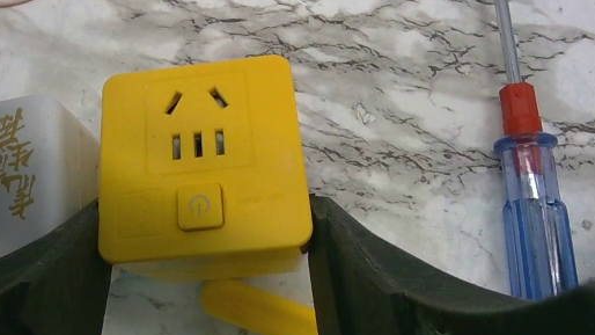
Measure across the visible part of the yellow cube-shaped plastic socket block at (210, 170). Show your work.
Actual size ≈ 5.8 cm
Opposite edges: (100, 184), (303, 160)
Size in pixels = √((303 - 100)² + (184 - 160)²) = 204 px
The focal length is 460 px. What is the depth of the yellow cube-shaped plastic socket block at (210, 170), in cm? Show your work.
Depth = focal length × actual size / size in pixels = 460 × 5.8 / 204 = 13.1 cm
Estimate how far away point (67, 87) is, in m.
0.24
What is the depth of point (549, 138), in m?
0.19
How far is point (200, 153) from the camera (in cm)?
13.0
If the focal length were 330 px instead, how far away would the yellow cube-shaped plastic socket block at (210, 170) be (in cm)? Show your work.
Depth = focal length × actual size / size in pixels = 330 × 5.8 / 204 = 9.4 cm
